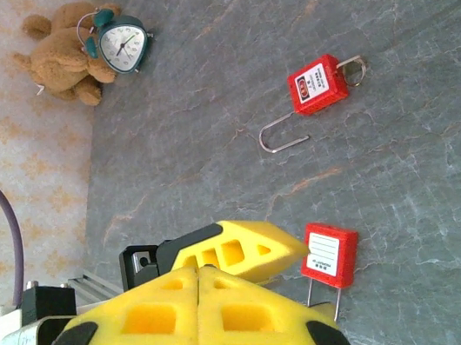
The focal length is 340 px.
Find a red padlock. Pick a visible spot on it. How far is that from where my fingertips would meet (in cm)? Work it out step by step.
Where the fingertips would meet: pixel (201, 284), depth ~ 9.3 cm
Red padlock: pixel (330, 255), depth ~ 27.7 cm
Forward = object depth - fingertip depth = 27.7 - 9.3 = 18.4 cm
Right of the fingertips ~ 10.6 cm
Down from the fingertips ~ 4.6 cm
Straight-line distance = sqrt(forward**2 + right**2 + down**2) = sqrt(18.4**2 + 10.6**2 + 4.6**2) = 21.7 cm
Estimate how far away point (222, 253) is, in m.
0.154
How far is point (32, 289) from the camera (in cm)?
13.4
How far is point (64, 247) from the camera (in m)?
0.763
